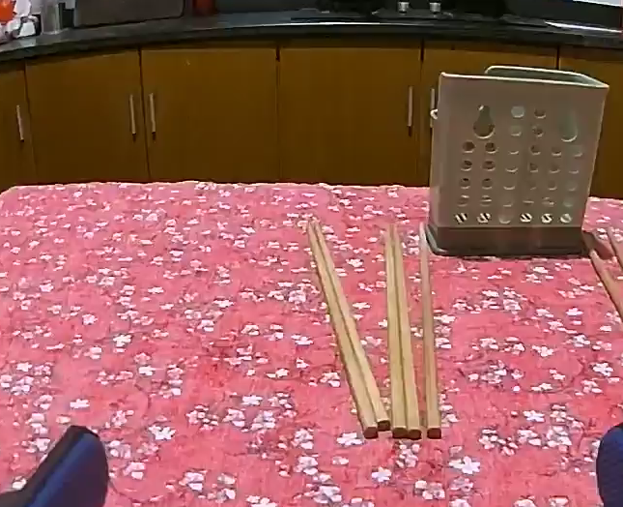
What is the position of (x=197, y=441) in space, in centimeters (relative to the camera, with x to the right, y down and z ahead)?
(-5.5, 8.8, 26.8)

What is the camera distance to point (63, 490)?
9.1 centimetres

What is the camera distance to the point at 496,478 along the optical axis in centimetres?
24.0

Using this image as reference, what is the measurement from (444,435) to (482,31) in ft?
4.554

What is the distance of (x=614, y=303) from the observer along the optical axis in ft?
1.238

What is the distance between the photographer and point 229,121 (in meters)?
1.563

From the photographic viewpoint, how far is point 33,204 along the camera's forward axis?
58.3cm

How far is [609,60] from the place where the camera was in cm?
142.2

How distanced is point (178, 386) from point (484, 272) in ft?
0.787

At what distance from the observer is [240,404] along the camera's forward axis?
0.964 feet

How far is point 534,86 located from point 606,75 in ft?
4.203

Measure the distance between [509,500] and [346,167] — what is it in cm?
141.5

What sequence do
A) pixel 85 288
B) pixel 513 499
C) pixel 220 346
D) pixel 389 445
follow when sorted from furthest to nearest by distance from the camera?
pixel 85 288 → pixel 220 346 → pixel 389 445 → pixel 513 499

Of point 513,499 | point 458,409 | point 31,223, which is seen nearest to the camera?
point 513,499

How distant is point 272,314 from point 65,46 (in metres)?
1.446

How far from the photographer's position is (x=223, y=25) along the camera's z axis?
151.9cm

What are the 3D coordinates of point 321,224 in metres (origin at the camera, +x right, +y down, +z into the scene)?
(0.008, -0.025, 0.518)

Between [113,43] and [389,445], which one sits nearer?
[389,445]

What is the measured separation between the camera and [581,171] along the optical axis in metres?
0.428

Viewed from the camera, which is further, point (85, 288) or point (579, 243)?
point (579, 243)

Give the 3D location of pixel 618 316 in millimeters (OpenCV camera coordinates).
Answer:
(206, 42, 361)

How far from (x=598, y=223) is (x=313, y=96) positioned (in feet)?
3.644

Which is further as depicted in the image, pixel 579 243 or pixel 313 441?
pixel 579 243
